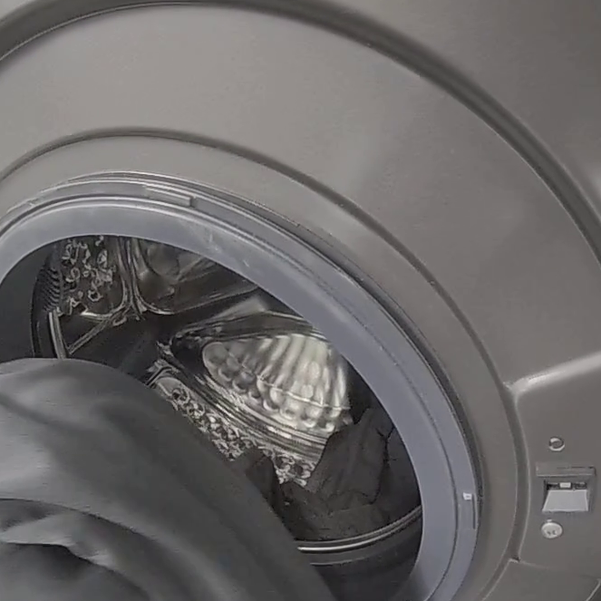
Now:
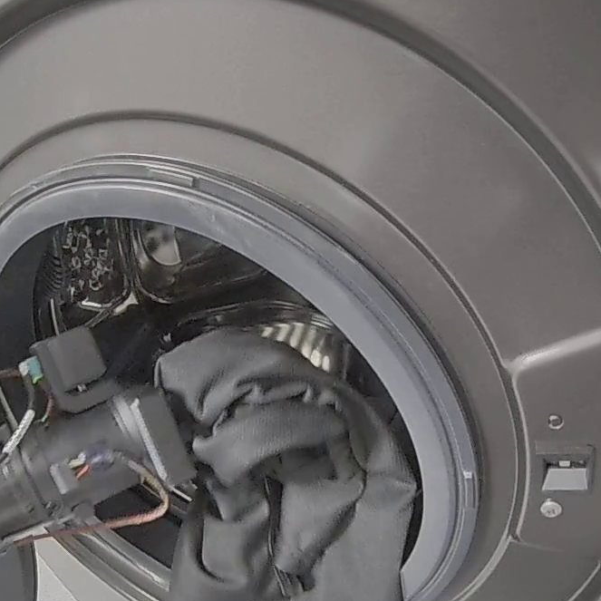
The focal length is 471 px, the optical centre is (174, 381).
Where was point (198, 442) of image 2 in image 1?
moved
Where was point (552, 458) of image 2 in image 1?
[553, 479]
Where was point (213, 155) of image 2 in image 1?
[210, 173]
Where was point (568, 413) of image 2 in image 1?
[569, 435]
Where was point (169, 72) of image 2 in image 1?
[166, 90]
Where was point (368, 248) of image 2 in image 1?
[367, 268]
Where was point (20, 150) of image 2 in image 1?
[17, 166]
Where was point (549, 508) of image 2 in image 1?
[550, 529]
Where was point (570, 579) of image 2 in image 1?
[570, 598]
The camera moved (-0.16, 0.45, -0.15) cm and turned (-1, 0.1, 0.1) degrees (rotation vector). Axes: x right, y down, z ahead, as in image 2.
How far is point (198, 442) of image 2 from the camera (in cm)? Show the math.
Same point in image 1: it moved, so can't triangulate
Depth by eye ~ 23.1 cm
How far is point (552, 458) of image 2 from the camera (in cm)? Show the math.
Same point in image 1: (553, 479)
Lens distortion: too large to triangulate
Depth by eye ~ 14.1 cm
